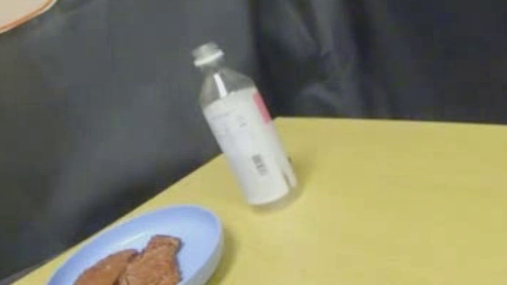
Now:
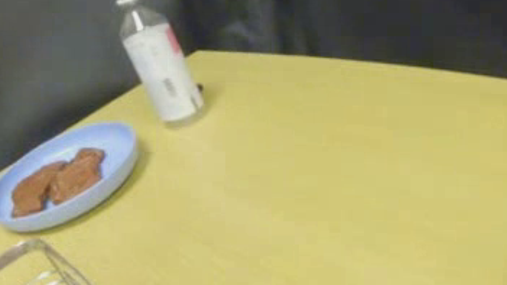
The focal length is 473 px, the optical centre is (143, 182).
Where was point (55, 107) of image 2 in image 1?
[122, 184]
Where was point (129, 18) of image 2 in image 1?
[210, 81]
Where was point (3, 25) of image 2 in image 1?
[63, 88]
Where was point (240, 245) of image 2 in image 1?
out of view
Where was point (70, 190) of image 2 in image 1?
out of view
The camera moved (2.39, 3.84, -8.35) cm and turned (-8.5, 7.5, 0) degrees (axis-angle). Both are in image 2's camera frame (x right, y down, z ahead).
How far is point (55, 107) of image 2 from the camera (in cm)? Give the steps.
In image 1: (122, 184)
Lens distortion: too large to triangulate
Depth by eye: about 86.0 cm
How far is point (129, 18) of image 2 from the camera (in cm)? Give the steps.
In image 1: (210, 81)
Lens distortion: too large to triangulate
Depth by eye: about 54.2 cm
